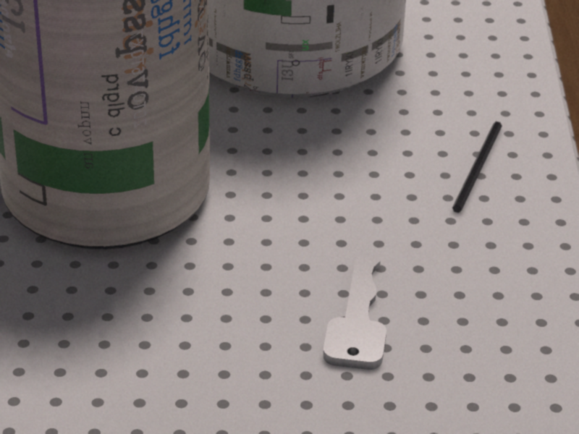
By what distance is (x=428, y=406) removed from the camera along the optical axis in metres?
0.536

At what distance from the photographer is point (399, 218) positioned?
0.606 m

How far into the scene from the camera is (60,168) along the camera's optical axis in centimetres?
56.4

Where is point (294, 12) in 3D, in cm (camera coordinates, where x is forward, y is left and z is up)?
(63.0, -0.2, 7.5)

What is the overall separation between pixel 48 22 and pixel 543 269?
0.619ft

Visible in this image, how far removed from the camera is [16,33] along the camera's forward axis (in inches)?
21.16

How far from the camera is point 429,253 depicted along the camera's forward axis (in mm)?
592

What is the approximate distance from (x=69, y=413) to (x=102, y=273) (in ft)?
0.215

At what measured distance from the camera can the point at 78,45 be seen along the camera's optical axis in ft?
1.745

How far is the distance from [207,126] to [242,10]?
64 millimetres

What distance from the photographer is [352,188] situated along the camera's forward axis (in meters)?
0.619

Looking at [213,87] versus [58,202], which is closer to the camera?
[58,202]

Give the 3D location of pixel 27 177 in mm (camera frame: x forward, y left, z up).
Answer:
(575, 88, 13)

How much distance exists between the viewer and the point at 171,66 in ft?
1.804

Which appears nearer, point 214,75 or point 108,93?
point 108,93

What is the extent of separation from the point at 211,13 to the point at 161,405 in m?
0.175

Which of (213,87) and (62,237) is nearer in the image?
(62,237)
